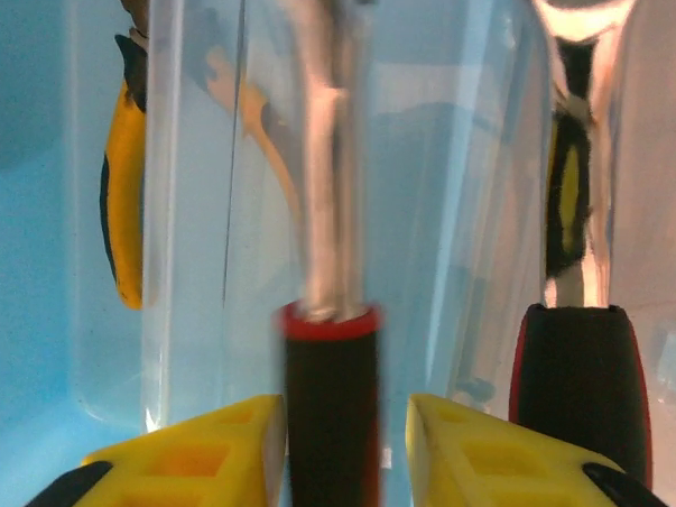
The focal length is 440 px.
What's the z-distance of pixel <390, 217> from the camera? 15.9 centimetres
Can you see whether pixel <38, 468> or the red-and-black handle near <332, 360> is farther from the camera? Pixel <38, 468>
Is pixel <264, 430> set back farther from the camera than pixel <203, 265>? Nope
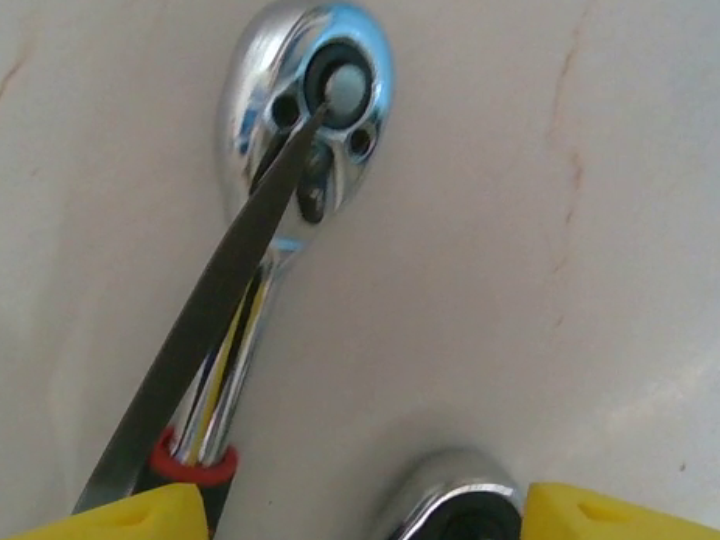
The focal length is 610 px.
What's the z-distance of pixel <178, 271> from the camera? 12.0 centimetres
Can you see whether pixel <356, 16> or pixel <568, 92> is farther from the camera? Pixel <568, 92>
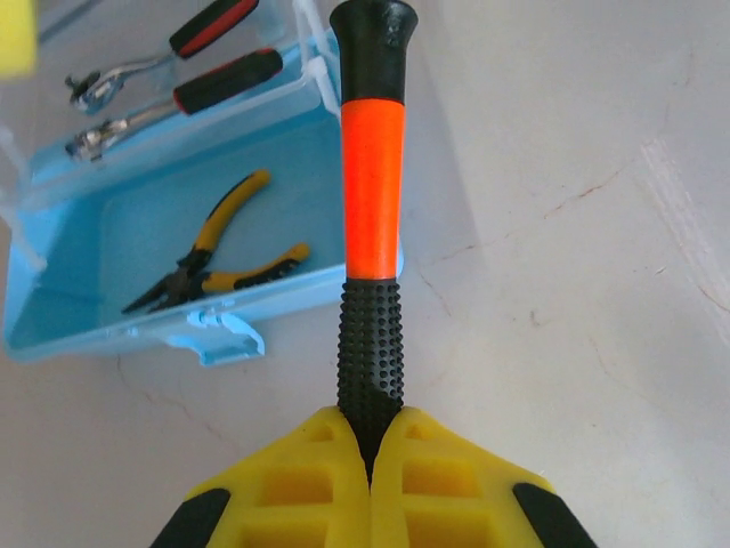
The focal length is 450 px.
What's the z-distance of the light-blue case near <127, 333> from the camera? 25.7 centimetres
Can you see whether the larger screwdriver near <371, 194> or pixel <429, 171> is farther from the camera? Pixel <429, 171>
